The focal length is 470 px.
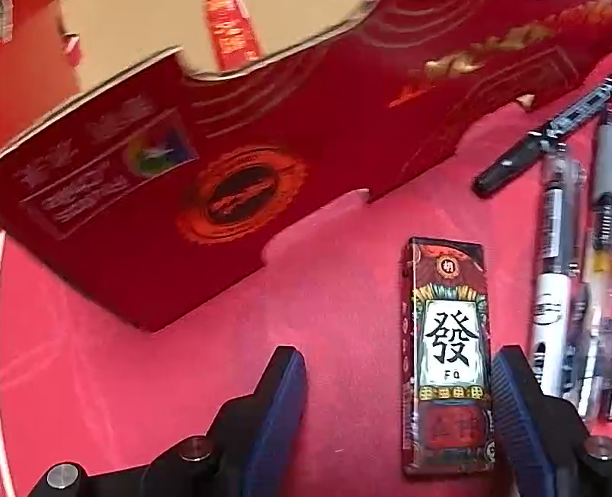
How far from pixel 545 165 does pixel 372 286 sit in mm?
78

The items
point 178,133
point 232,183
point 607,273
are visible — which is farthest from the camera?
point 607,273

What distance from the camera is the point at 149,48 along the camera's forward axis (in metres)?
0.203

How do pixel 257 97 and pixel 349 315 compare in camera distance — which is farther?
pixel 349 315

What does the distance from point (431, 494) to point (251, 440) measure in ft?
0.203

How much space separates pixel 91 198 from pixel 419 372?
0.290 feet

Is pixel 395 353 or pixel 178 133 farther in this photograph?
pixel 395 353

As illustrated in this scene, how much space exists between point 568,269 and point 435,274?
0.143 ft

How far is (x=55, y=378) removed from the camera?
0.141 m

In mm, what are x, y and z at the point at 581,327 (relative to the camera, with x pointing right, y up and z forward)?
(80, -24, 120)

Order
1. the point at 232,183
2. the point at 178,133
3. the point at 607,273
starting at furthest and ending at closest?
the point at 607,273, the point at 232,183, the point at 178,133

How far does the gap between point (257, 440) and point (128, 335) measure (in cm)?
7.7

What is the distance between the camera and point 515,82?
138 millimetres

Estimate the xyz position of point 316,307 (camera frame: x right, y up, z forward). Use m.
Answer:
(0.003, -0.018, 0.142)

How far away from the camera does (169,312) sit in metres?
0.138

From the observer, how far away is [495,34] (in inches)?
4.31

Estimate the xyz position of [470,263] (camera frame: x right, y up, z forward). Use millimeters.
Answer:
(48, -4, 130)

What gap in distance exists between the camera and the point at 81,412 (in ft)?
0.444

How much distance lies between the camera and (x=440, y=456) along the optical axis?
10.8 centimetres

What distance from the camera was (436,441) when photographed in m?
0.109

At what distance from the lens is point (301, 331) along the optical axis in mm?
139

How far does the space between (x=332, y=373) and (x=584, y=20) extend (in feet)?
0.469

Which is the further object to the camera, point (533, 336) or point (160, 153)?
point (533, 336)
